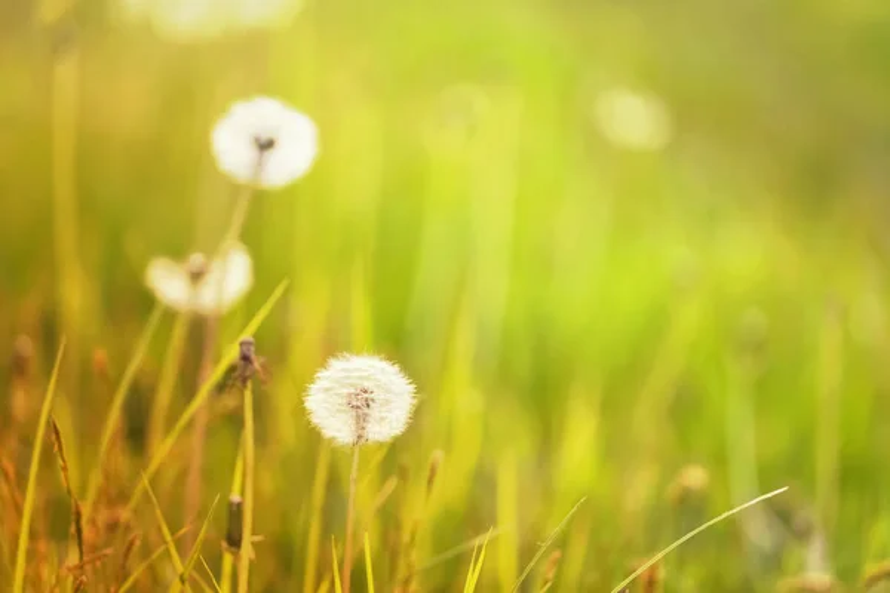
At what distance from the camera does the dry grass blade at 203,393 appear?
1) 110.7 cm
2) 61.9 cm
2)

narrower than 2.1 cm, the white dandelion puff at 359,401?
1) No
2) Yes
1)

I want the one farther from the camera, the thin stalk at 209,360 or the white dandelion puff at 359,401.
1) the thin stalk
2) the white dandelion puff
1)

